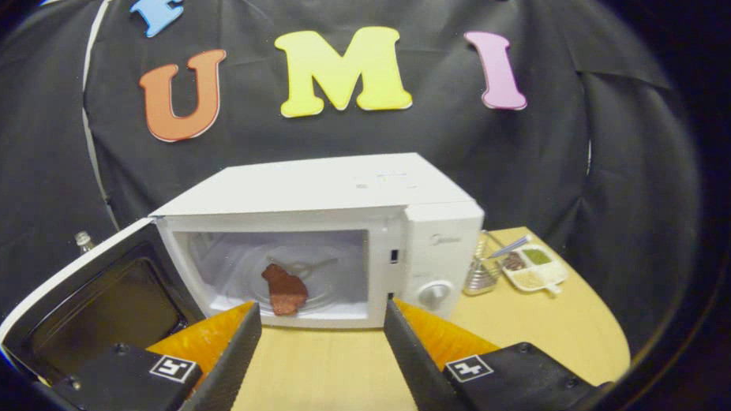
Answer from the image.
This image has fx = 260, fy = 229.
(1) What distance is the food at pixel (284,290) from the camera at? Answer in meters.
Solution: 0.40 m.
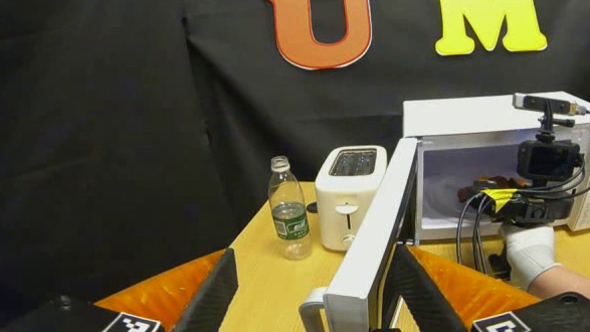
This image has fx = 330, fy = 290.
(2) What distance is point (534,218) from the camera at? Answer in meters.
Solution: 0.30 m.
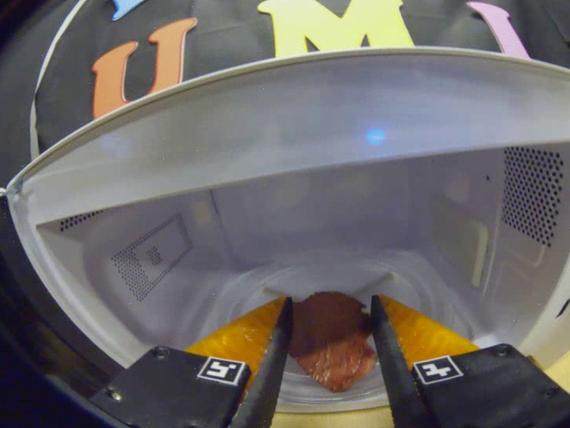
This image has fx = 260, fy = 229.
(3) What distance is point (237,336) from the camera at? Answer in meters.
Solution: 0.11 m.
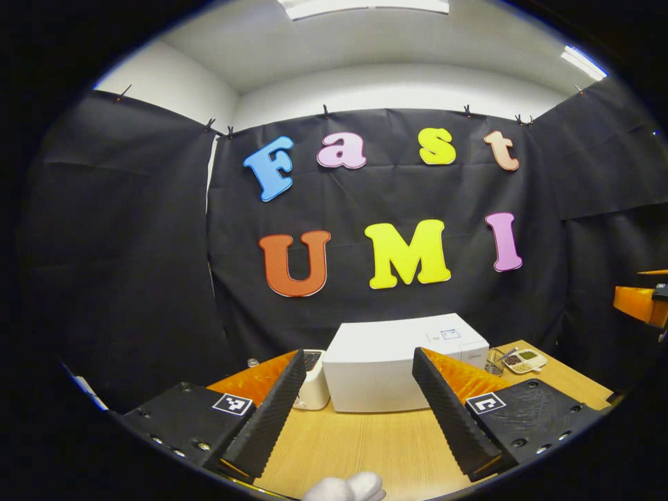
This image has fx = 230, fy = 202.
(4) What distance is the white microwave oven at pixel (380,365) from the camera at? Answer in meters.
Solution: 0.41 m.
